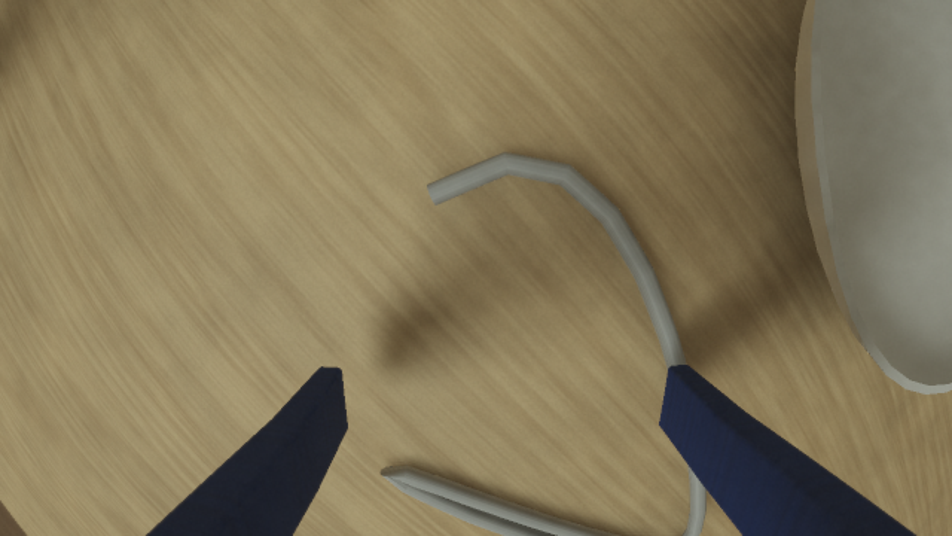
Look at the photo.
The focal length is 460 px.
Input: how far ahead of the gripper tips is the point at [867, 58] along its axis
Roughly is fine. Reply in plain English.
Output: It's 1 cm.
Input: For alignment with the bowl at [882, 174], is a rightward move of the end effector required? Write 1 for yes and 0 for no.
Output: 1
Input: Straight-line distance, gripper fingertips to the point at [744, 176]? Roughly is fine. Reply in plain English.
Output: Around 10 cm, I'd say.
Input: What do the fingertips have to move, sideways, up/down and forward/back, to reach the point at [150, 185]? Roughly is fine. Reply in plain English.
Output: To get to the point at [150, 185]: 12 cm to the left, 6 cm up and 3 cm forward.
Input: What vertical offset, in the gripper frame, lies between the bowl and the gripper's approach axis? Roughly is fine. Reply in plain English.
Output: Target offset 7 cm up.
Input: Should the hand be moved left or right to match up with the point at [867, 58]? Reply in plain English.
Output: The answer is right.
